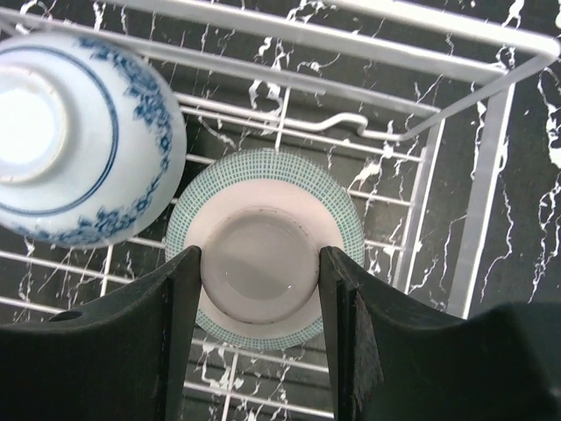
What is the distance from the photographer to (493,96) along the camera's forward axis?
0.142 metres

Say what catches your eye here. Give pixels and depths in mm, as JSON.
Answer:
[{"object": "blue bowl", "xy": [74, 149], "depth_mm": 146}]

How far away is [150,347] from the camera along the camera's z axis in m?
0.079

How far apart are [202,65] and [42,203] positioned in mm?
109

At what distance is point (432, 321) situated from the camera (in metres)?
0.068

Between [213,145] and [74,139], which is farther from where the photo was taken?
[213,145]

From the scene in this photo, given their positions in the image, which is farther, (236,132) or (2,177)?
(236,132)

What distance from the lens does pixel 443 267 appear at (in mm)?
247

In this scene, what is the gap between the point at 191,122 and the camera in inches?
9.54

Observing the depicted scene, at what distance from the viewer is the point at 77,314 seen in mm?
73

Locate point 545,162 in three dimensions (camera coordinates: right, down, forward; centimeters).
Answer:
(19.0, -3.7, 24.5)

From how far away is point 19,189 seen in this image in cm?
14.7

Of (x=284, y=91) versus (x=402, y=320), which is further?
(x=284, y=91)

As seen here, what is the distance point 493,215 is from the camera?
24.6 centimetres

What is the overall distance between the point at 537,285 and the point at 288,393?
0.648ft

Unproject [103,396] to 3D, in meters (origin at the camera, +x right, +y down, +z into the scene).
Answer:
(-0.032, 0.033, 0.062)

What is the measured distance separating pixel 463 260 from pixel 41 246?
26.8cm

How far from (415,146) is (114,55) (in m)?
0.195
